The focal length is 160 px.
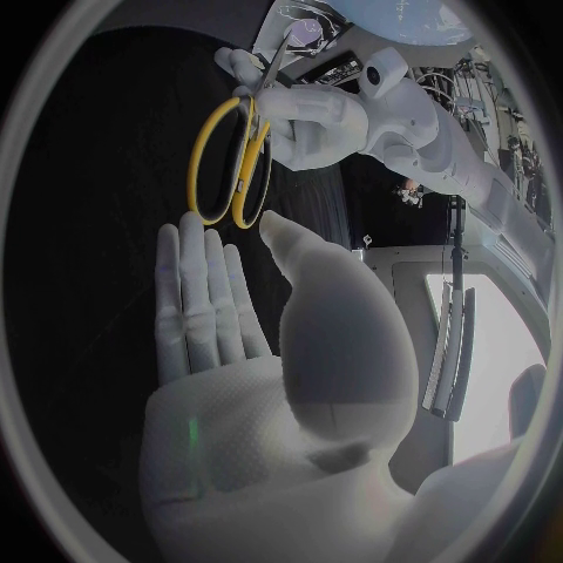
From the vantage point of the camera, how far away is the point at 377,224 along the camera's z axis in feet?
8.113

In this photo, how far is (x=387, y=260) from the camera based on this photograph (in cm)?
226.9

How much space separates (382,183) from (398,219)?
583mm

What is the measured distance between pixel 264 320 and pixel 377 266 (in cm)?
227.5

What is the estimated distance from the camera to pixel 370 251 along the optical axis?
2632 mm

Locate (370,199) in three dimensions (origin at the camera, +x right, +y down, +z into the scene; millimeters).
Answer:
(1604, -1129, 2349)

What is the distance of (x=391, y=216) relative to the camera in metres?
2.267

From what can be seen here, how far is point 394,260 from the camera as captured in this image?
7.234ft

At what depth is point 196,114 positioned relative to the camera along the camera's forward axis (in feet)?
1.204

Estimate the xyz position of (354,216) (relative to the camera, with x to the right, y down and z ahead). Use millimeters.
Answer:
(1412, -950, 2619)

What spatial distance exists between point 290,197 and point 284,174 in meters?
0.122

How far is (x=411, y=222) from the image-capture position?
210.0cm

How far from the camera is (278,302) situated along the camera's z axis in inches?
34.90

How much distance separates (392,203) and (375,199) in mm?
296

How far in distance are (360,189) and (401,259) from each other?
46.60 inches

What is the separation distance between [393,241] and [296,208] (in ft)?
8.059

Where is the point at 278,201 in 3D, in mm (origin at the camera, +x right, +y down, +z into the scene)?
(4, -350, 826)

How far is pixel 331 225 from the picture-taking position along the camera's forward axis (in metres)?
1.707
